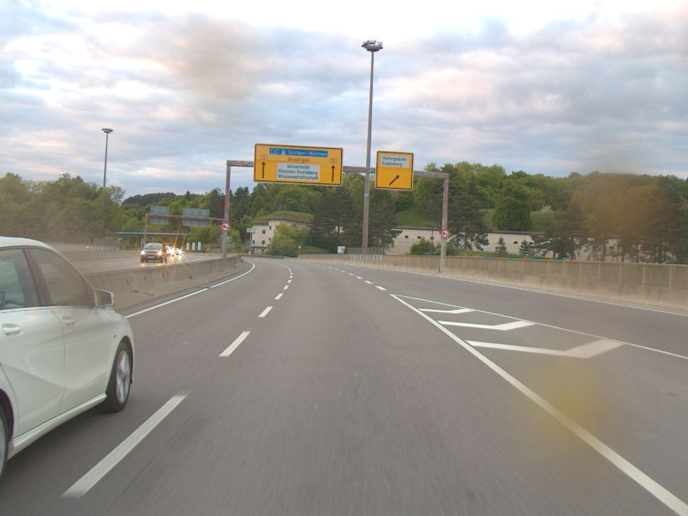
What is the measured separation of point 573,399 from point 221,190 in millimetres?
42318

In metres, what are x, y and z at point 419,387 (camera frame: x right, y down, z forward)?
(0.85, 1.39, 8.47)

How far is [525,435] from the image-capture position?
6.32m

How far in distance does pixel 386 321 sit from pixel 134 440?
10021 millimetres

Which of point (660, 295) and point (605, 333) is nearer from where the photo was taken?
point (605, 333)

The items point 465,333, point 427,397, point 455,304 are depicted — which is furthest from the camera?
point 455,304

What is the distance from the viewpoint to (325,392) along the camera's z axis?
819cm

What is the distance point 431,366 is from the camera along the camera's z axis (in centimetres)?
991

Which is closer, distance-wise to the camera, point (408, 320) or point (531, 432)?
point (531, 432)

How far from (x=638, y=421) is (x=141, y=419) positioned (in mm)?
4547

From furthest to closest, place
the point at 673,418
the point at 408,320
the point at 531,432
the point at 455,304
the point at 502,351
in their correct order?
the point at 455,304 → the point at 408,320 → the point at 502,351 → the point at 673,418 → the point at 531,432

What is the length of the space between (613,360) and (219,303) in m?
12.0

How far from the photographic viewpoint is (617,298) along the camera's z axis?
79.2 feet

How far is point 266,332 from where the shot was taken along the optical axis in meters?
13.8

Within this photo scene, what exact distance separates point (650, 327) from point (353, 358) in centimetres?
789

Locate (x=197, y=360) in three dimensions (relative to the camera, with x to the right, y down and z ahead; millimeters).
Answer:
(-2013, 1350, 10463)

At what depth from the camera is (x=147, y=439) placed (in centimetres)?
618

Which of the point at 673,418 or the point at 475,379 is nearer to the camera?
the point at 673,418

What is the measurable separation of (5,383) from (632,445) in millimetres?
4634

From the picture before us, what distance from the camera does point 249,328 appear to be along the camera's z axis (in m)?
14.3

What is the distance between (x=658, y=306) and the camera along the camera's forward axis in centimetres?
2021

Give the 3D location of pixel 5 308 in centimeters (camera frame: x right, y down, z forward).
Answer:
(-213, 30, 482)

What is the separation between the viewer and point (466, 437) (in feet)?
20.5
